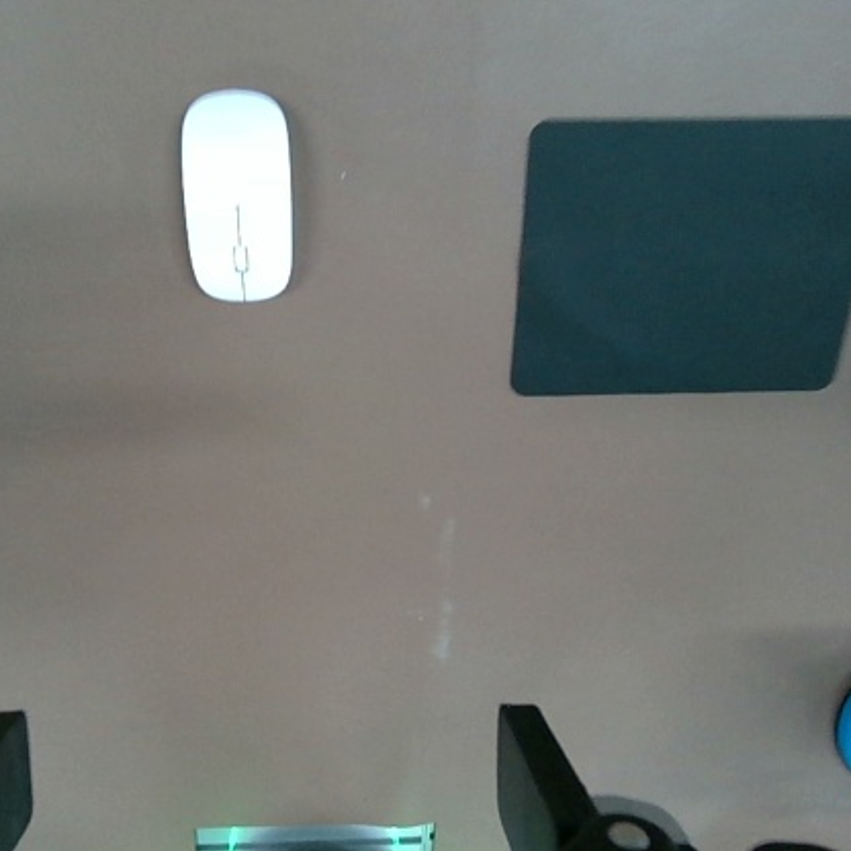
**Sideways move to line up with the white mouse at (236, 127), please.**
1.3 inches left

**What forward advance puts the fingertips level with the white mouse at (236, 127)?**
Approximately 10.7 inches

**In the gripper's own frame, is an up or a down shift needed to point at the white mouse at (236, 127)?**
Up

